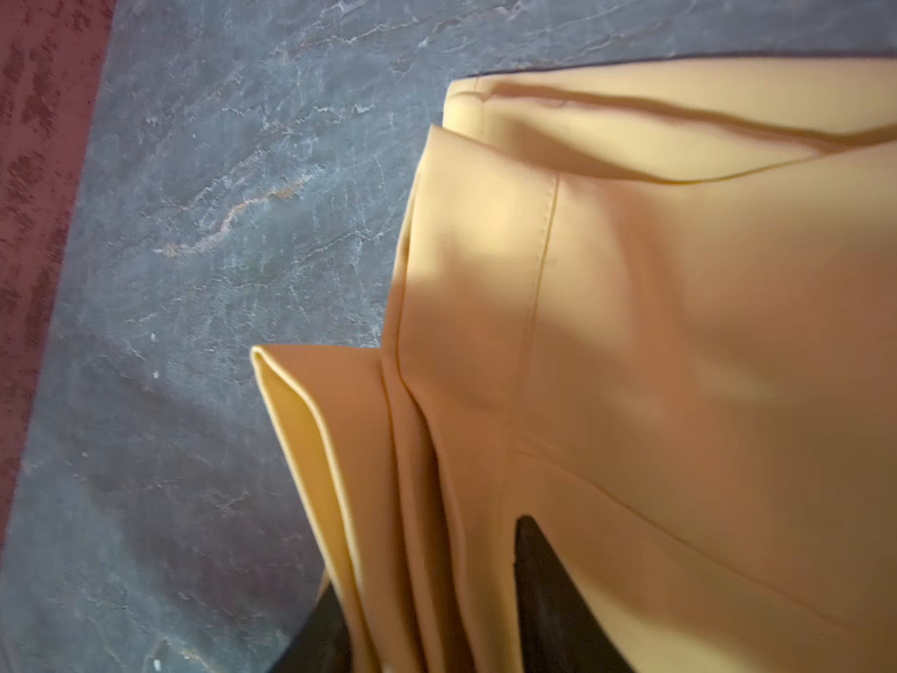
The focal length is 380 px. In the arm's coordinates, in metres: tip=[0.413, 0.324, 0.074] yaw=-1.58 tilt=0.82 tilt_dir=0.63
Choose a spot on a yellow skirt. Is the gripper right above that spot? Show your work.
Yellow skirt: at (744, 241)
Going straight down, the gripper lands at: (439, 543)
Error right in the picture: about 0.073 m
Error up in the picture: about 0.074 m
Picture right, in the arm's axes = (cos(yaw), sin(yaw)) = (cos(-1.58), sin(-1.58)) = (-0.009, -1.000)
Picture up, in the arm's axes = (-sin(yaw), cos(yaw)) = (1.000, -0.009)
Move = error right * picture right + error up * picture up = 0.073 * (-0.009, -1.000) + 0.074 * (1.000, -0.009) = (0.073, -0.074) m
Goal = tip + move = (0.413, 0.324) + (0.073, -0.074) = (0.486, 0.250) m
Length of the move = sqrt(0.073^2 + (-0.074)^2) = 0.104 m
Lined up (within 0.02 m)? 0.104 >= 0.02, so no
